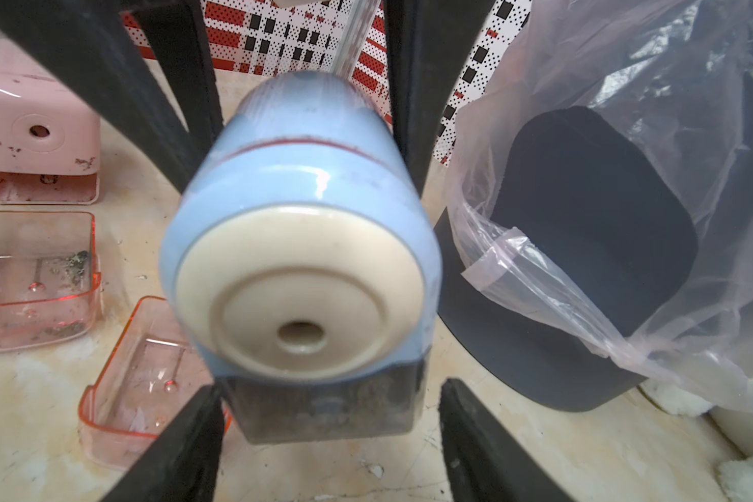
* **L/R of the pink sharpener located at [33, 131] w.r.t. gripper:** Left.
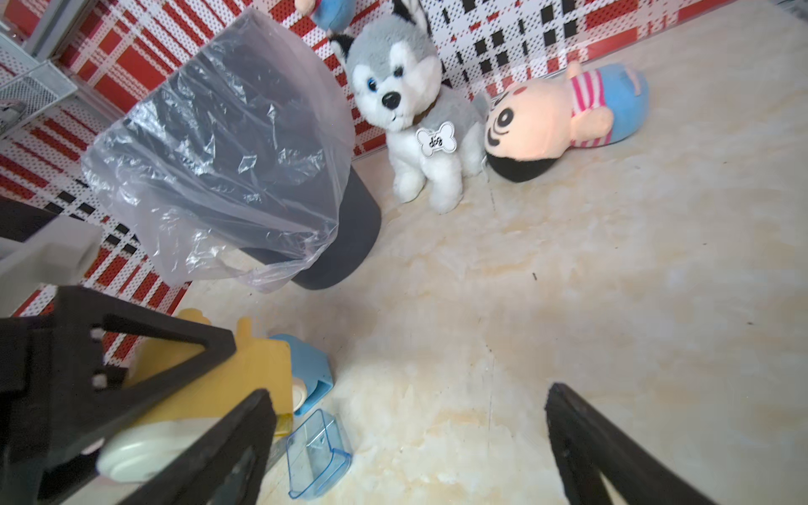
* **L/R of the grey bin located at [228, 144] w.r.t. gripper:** Left.
